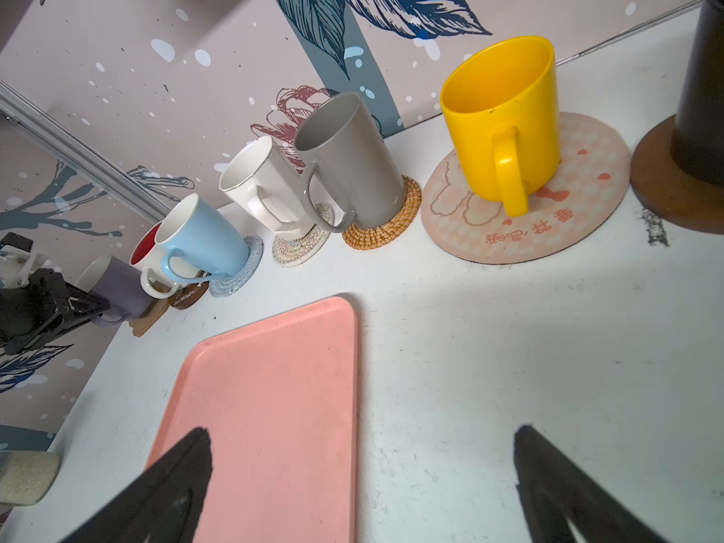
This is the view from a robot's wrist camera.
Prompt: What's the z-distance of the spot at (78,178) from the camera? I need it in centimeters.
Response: 64.5 centimeters

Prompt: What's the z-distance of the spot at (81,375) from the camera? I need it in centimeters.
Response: 61.0 centimeters

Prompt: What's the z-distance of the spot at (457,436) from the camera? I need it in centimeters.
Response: 21.1 centimeters

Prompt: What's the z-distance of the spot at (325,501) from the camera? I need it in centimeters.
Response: 23.2 centimeters

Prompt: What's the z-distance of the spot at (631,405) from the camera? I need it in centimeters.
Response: 17.4 centimeters

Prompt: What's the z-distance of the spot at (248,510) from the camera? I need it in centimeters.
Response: 26.1 centimeters

